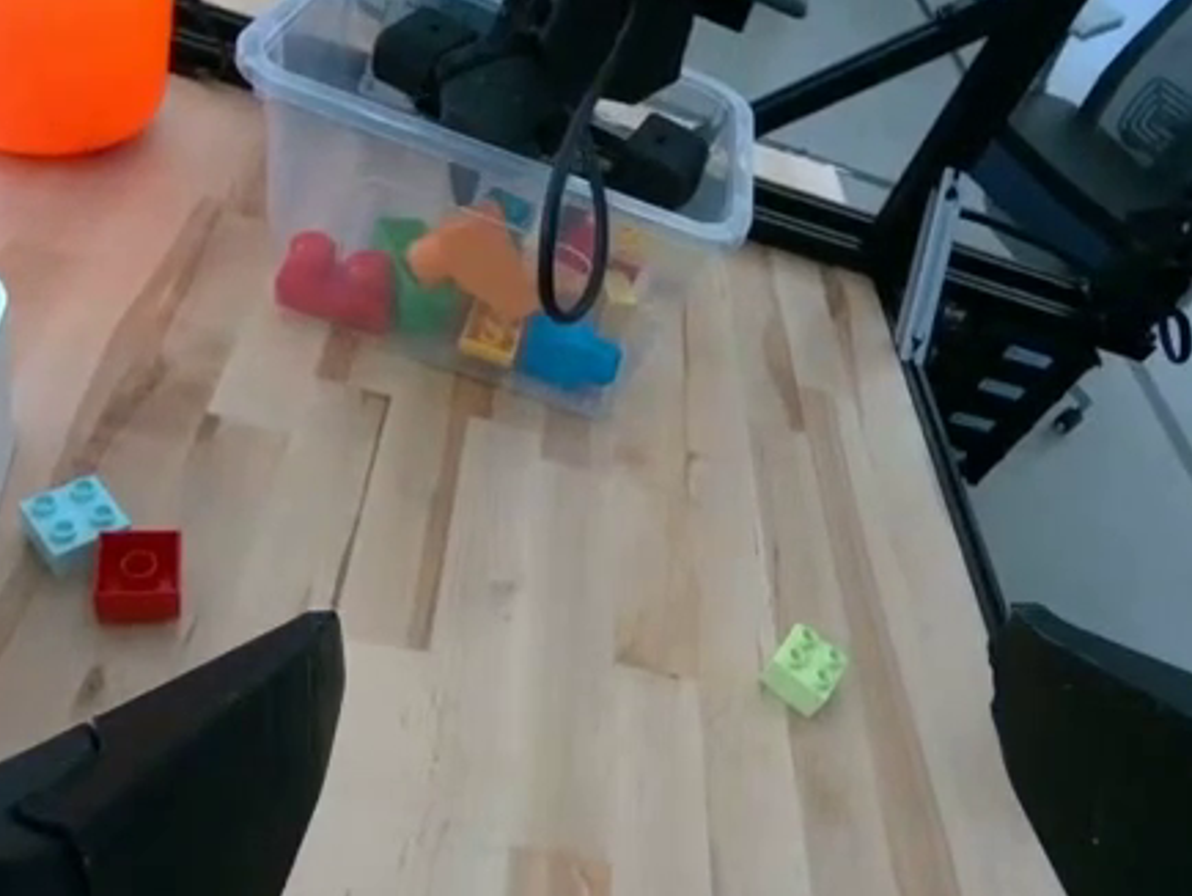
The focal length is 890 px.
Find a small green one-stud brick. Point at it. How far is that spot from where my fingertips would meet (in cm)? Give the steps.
Where the fingertips would meet: at (661, 644), depth ≈ 11.0 cm
Small green one-stud brick: at (806, 669), depth ≈ 43.5 cm
Ahead = object depth - fingertip depth = 43.5 - 11.0 = 32.5 cm
Right of the fingertips ≈ 10.1 cm
Down from the fingertips ≈ 6.9 cm
Total distance = √(ahead² + right² + down²) = √(32.5² + 10.1² + 6.9²) = 34.7 cm
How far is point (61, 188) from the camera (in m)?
0.52
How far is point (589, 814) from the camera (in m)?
0.37
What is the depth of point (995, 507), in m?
2.10
